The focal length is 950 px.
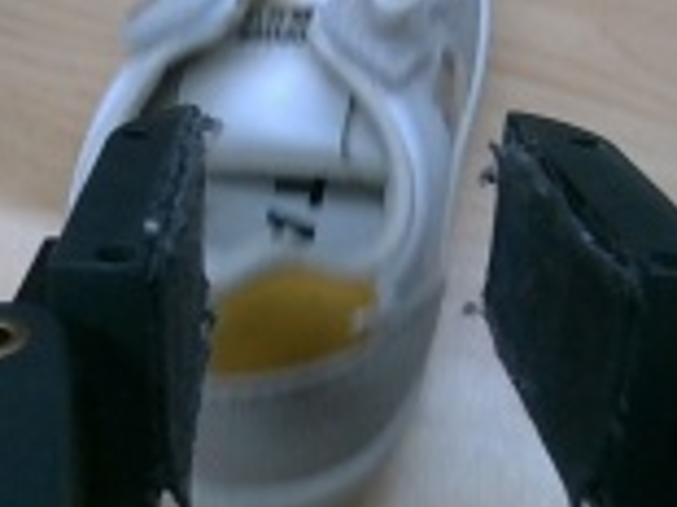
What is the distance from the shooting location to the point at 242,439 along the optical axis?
0.147m

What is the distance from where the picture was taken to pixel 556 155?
96 millimetres

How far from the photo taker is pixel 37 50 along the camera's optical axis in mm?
230

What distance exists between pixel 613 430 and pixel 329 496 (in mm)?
90

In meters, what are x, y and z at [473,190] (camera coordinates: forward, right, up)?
(0.211, 0.029, 0.014)

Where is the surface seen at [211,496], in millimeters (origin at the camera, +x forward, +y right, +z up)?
(159, -21, -39)

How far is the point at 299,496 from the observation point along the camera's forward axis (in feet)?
0.526

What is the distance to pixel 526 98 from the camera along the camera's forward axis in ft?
0.735

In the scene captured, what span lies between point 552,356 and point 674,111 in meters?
0.147

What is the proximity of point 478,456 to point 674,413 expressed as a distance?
0.105 m

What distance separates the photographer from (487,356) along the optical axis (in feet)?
0.631

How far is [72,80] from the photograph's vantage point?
226mm

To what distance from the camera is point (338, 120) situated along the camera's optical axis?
0.495 feet

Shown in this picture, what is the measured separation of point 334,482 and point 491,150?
87 millimetres

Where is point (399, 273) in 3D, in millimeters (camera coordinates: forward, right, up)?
(143, 9, -3)

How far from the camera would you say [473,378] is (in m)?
0.190
